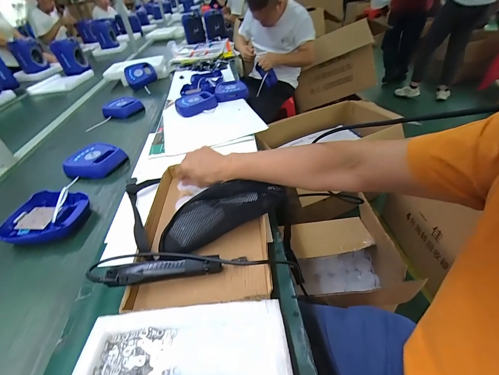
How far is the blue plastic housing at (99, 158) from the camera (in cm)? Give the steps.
Edge pixels: (67, 176), (120, 148)
True size ≈ 20.4 cm
Size in pixels = √((120 − 67)² + (176 − 148)²) = 60 px
Focal length ≈ 250 px
Distance from the camera = focal length × true size ÷ size in pixels = 250 × 20.4 ÷ 60 = 85.0 cm
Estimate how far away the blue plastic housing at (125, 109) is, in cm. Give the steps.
Edge pixels: (104, 116), (140, 101)
True size ≈ 19.6 cm
Size in pixels = √((140 − 104)² + (116 − 101)²) = 39 px
Distance from the camera = focal length × true size ÷ size in pixels = 250 × 19.6 ÷ 39 = 125.6 cm
